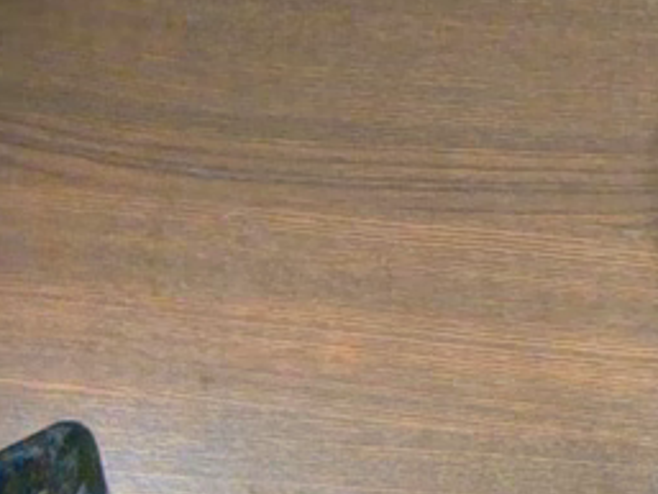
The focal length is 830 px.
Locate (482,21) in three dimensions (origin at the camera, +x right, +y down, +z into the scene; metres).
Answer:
(0.077, -0.114, 0.410)

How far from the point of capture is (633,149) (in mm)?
384

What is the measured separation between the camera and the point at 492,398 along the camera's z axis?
1.276 feet

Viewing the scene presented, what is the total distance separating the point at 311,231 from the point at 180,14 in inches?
5.33

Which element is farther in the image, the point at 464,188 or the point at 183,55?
the point at 183,55

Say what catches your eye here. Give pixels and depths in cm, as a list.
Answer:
- brown wood-grain bench [208, 108]: 43.9 cm

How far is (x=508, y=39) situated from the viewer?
405 millimetres

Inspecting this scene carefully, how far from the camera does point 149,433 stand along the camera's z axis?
428 millimetres

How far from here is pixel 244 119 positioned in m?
0.434

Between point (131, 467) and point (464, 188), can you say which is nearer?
point (464, 188)

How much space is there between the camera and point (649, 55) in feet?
1.267

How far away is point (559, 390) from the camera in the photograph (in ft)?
1.252

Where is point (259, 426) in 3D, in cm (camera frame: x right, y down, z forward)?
(-3.0, 8.4, 41.5)

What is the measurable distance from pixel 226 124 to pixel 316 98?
47 mm

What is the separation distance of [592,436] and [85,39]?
32.4 cm

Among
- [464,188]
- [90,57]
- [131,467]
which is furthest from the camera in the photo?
[90,57]

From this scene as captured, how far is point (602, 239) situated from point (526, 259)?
0.126 ft

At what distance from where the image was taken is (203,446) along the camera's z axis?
42.1 centimetres
